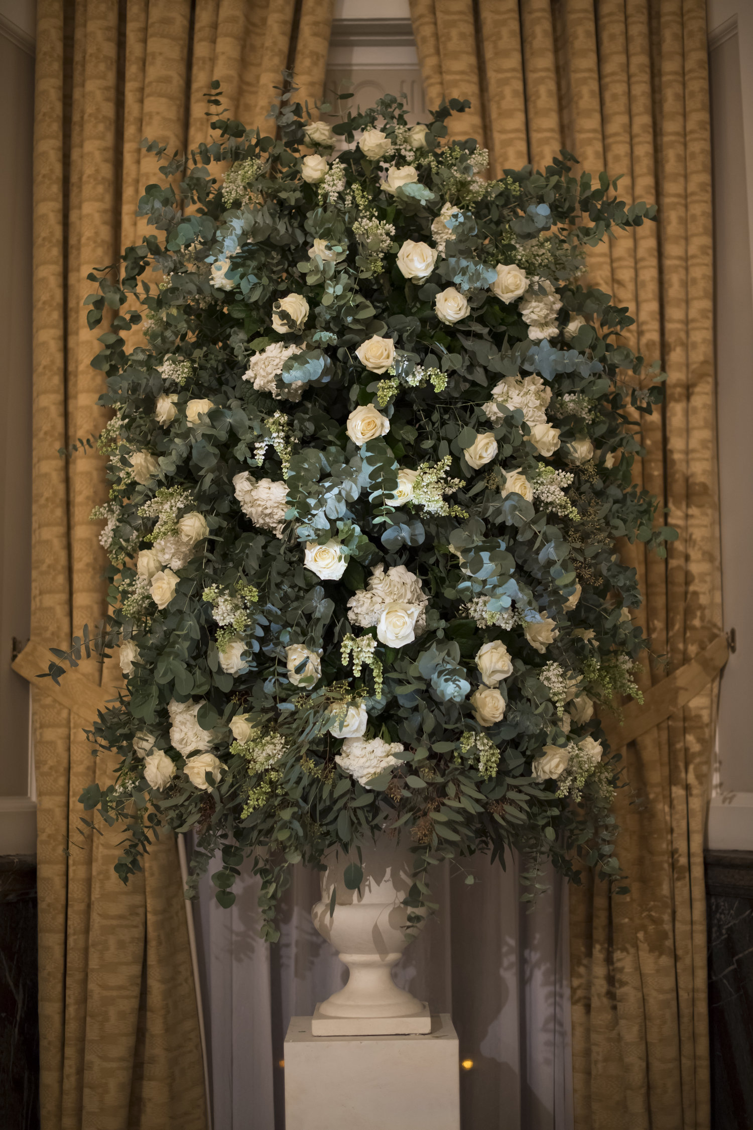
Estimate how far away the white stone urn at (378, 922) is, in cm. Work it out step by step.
Endpoints: (382, 833), (388, 1033)
Physical size ≈ 37.0 cm
Size in pixels = √((388 − 382)² + (1033 − 833)²) = 200 px
Focal length ≈ 980 px
Depth = focal length × physical size / size in pixels = 980 × 37.0 / 200 = 181.3 cm
